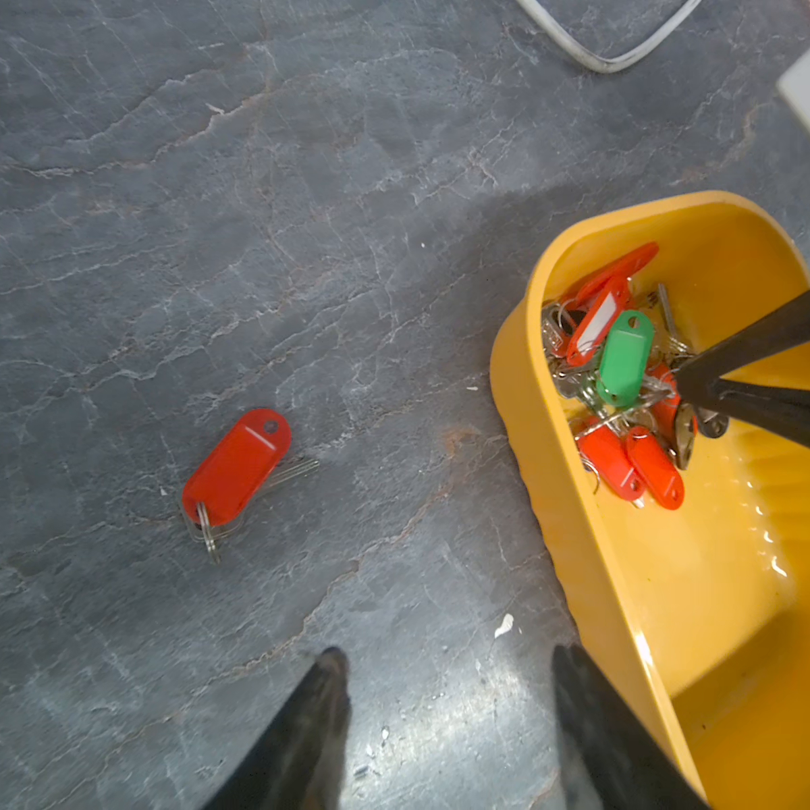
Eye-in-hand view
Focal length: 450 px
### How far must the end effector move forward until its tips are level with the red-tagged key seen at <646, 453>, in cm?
14.2 cm

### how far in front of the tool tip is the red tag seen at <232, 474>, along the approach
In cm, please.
8.7 cm

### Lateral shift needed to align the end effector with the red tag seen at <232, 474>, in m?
0.086 m to the left

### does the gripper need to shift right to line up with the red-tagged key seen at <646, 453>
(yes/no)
yes

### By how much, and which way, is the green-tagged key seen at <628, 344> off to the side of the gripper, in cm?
9.3 cm to the right

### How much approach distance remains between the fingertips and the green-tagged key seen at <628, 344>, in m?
0.165 m

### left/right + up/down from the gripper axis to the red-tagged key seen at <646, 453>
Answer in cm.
10.3 cm to the right, 4.0 cm down

